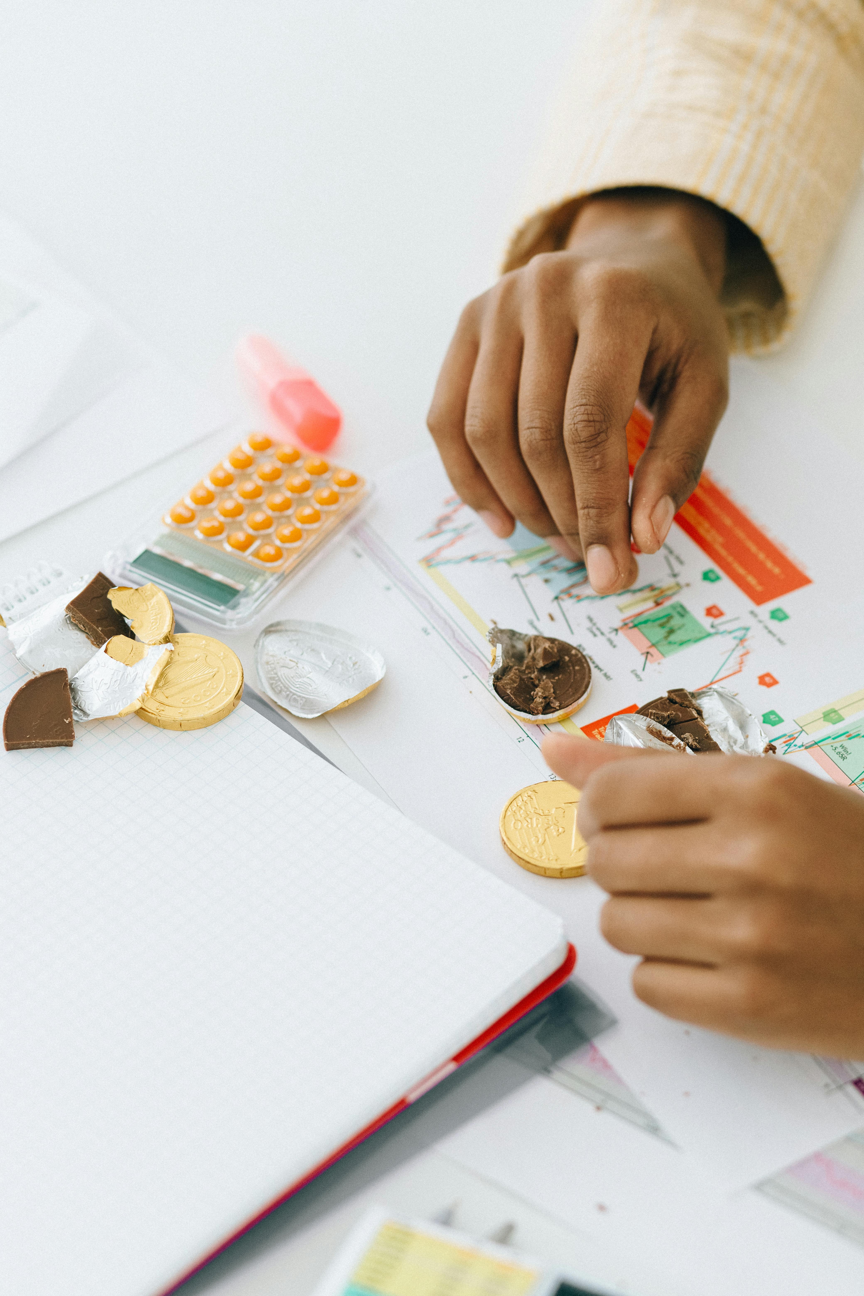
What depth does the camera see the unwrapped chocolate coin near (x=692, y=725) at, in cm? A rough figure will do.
43 cm
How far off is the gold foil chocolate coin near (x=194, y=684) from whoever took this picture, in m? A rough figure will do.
0.44 m
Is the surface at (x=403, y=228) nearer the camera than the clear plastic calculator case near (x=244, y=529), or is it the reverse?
The clear plastic calculator case near (x=244, y=529)
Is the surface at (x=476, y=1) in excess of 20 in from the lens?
Yes
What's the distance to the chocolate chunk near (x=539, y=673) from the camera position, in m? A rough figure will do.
0.45 m
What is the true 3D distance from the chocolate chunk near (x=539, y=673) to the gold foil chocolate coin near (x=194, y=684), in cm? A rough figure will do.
11 cm
